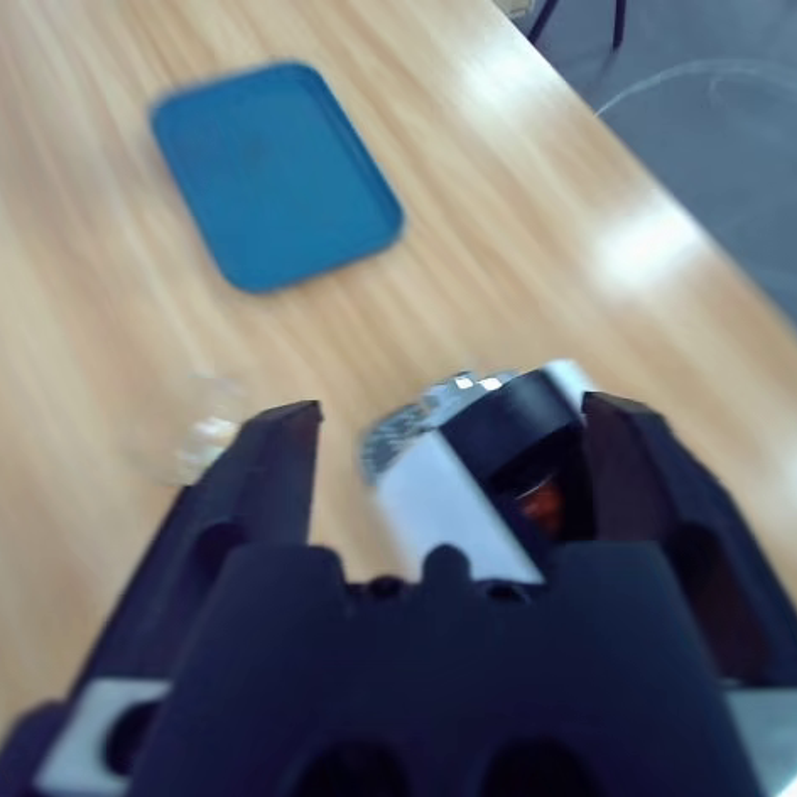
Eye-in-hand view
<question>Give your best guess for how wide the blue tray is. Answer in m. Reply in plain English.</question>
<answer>In reality, the blue tray is 0.171 m wide.</answer>
